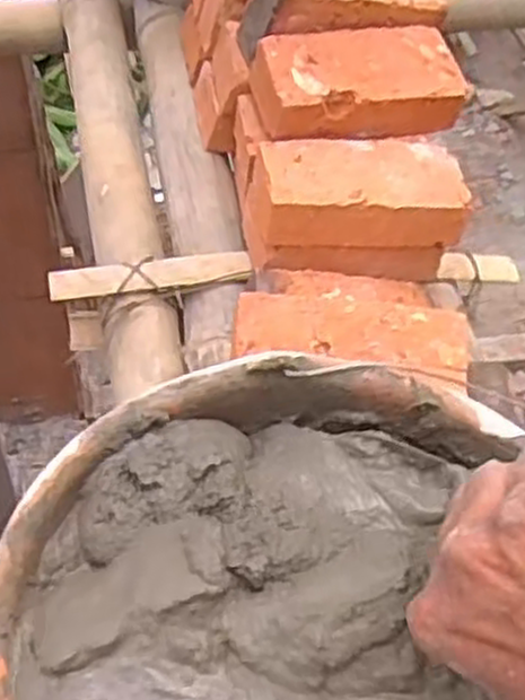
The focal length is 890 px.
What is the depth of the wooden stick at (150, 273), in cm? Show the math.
Opposite edges: (49, 289), (250, 264)
True size ≈ 16.4 cm
Apparent size = sqrt((250 - 49)^2 + (289 - 264)^2) = 203 px
Depth = focal length * true size / apparent size = 890 * 16.4 / 203 = 71.9 cm
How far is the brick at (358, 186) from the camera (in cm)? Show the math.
Opposite edges: (246, 194), (471, 194)
True size ≈ 17.2 cm
Apparent size = 471 - 246 = 225 px
Depth = focal length * true size / apparent size = 890 * 17.2 / 225 = 68.0 cm
